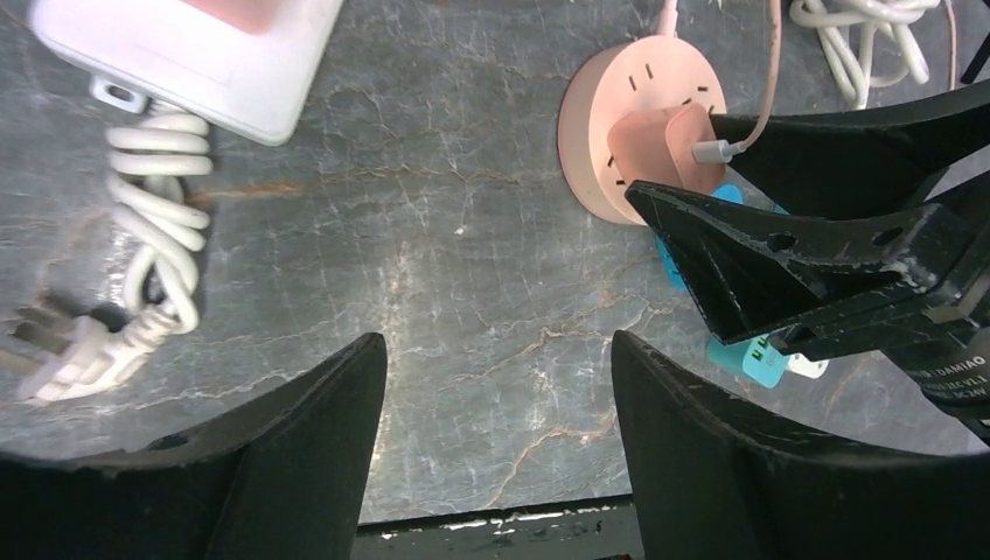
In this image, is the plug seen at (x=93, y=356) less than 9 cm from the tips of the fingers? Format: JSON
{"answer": false}
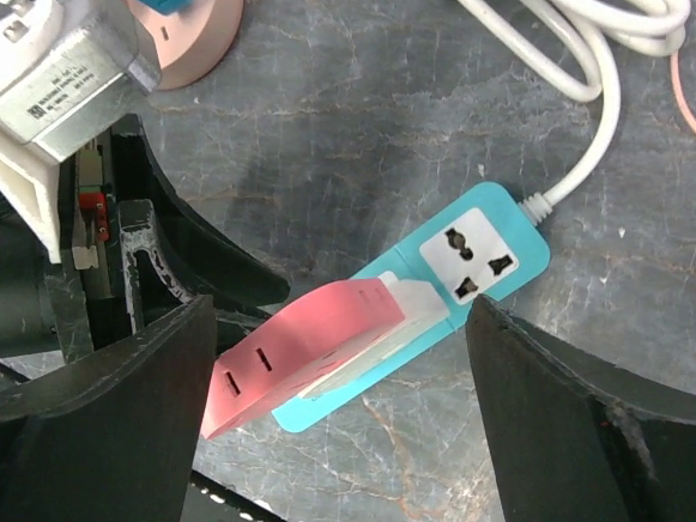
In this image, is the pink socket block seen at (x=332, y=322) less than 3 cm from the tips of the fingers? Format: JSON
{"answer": true}
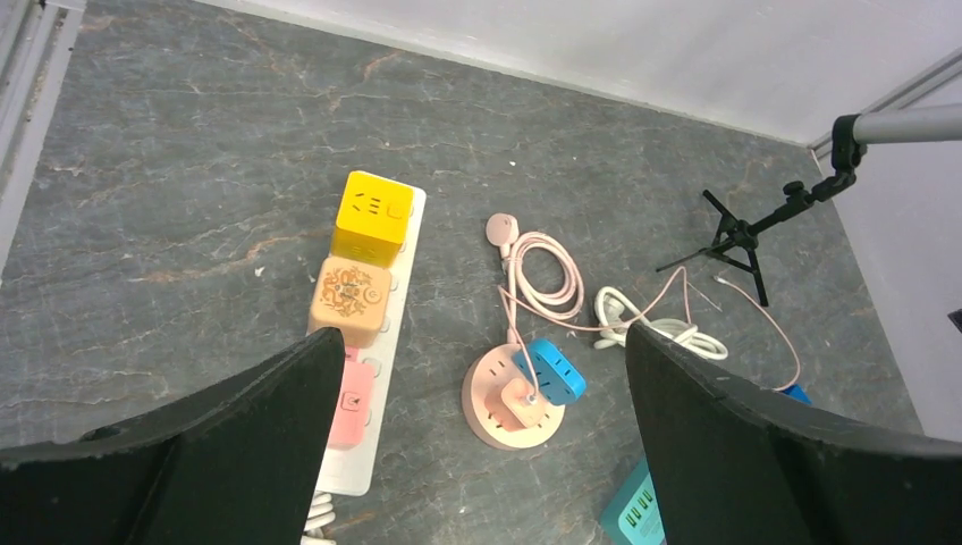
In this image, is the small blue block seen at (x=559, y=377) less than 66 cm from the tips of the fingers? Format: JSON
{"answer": true}
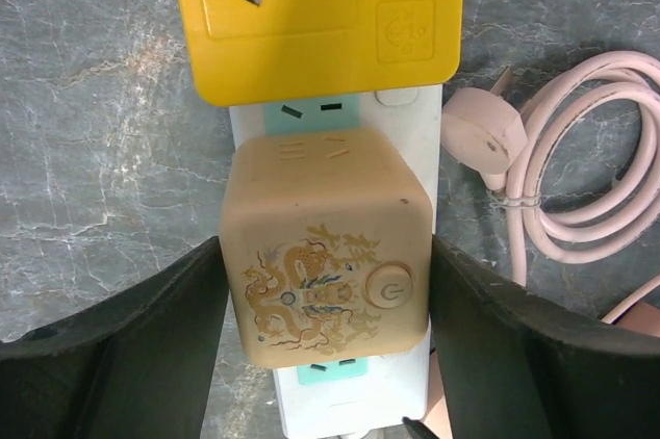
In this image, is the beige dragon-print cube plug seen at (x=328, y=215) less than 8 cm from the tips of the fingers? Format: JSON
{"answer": true}
